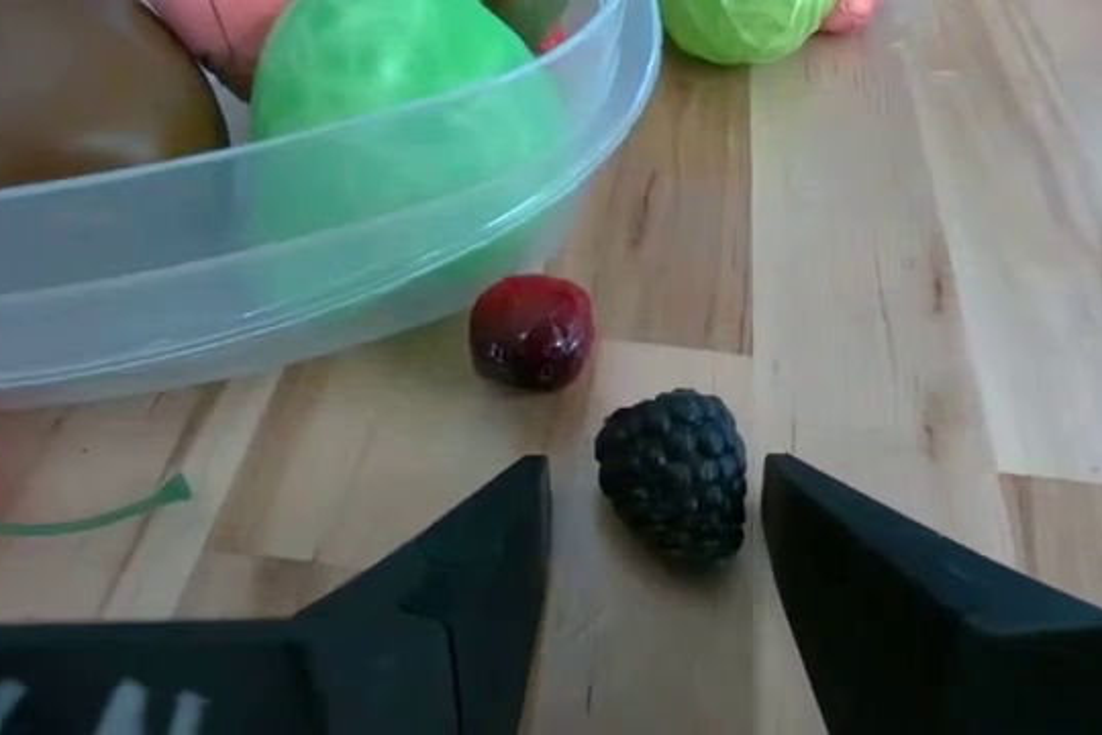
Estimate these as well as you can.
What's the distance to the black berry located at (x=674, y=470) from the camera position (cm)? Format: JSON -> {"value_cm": 9.9}
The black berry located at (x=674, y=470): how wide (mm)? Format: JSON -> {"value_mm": 23}
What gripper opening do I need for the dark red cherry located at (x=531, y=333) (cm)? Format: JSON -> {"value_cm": 2.2}
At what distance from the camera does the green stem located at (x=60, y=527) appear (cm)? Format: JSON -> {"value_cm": 10.4}
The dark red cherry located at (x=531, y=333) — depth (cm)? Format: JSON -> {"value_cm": 11.2}
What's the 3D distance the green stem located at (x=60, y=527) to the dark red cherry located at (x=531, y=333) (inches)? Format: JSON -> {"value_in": 3.2}
